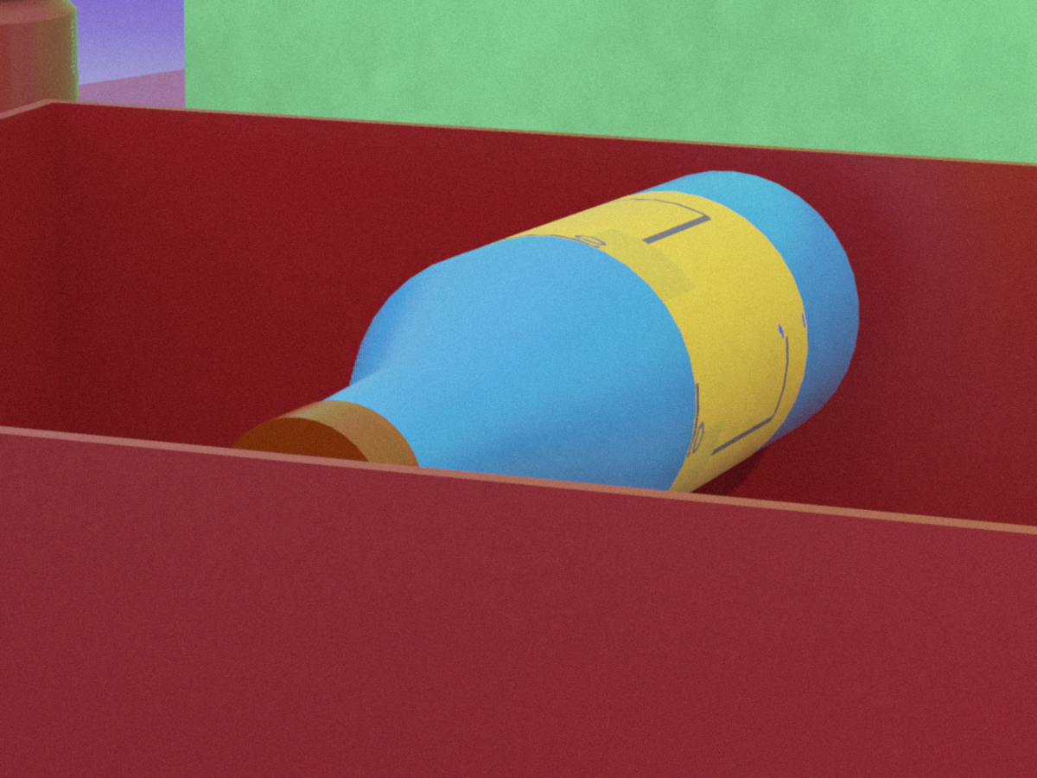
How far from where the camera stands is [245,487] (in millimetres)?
566

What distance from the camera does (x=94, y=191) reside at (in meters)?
0.897

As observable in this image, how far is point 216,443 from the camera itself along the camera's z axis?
0.900 m

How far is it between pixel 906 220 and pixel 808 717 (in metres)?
0.303

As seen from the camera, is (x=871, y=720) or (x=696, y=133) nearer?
(x=871, y=720)

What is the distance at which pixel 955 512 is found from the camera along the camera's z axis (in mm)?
841

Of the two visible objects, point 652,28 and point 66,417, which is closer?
point 66,417

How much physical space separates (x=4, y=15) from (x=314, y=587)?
0.431m

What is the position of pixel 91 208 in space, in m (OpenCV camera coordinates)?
(-0.101, -0.042, 0.899)

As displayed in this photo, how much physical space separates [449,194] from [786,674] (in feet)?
1.112

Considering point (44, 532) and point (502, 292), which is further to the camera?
point (502, 292)

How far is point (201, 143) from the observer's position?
88.5 centimetres

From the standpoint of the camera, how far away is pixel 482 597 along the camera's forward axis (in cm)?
55.7

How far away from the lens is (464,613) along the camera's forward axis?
21.98 inches

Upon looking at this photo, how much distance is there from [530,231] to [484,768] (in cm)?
18.7

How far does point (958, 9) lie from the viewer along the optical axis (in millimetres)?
1285

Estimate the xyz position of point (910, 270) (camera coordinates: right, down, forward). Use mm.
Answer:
(86, -26, 833)

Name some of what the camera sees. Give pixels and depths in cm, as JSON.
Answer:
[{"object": "bottle", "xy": [602, 345], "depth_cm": 68.0}]
